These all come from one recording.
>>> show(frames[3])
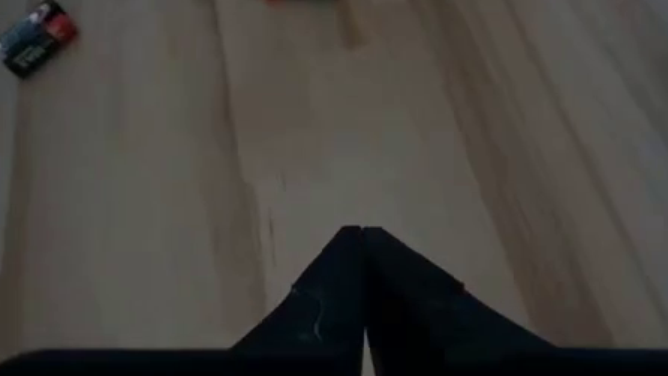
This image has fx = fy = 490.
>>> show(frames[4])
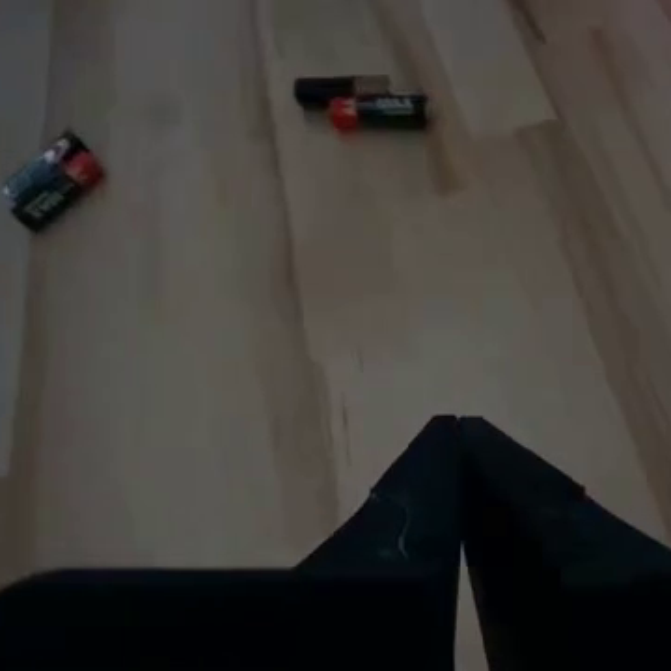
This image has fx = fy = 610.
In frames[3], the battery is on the left.
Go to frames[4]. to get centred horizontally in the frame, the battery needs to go right.
